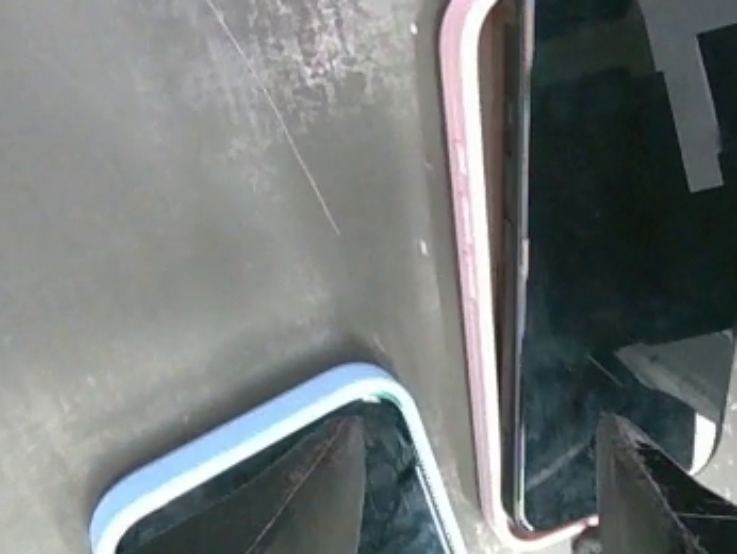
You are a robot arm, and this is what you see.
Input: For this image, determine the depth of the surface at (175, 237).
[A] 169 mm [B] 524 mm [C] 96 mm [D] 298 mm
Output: A
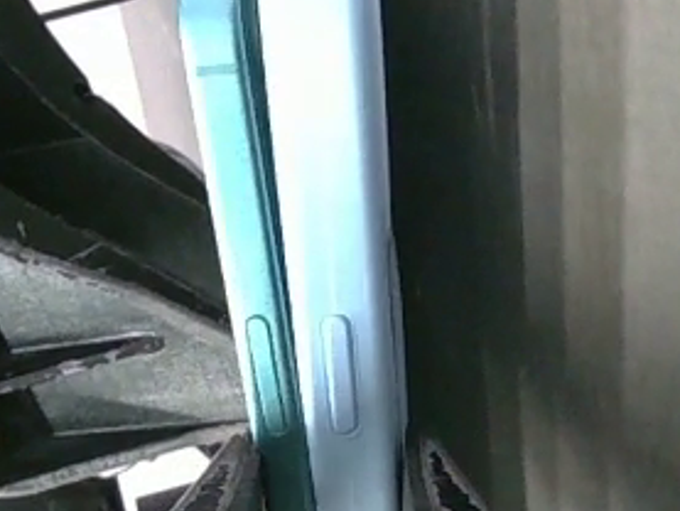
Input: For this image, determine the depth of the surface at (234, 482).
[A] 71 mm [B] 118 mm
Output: B
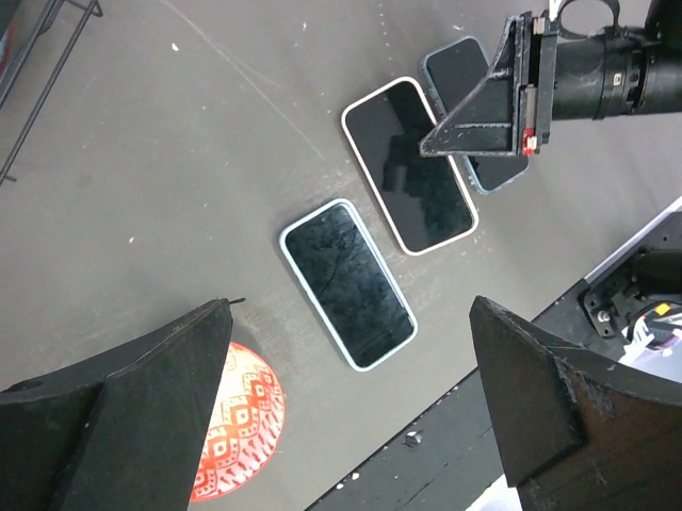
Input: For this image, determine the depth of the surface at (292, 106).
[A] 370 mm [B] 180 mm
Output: A
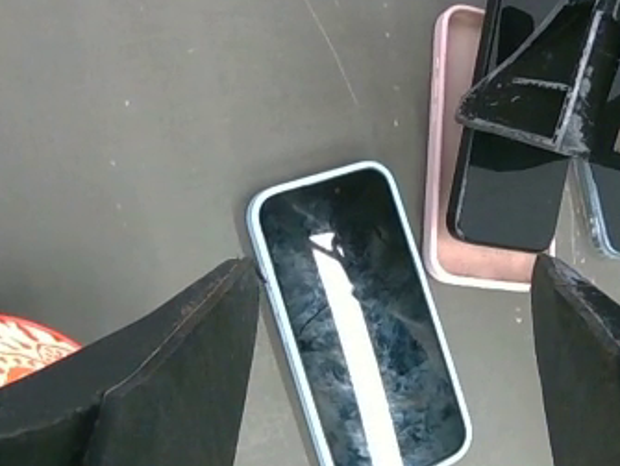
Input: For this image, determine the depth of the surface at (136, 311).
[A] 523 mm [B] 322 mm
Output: B
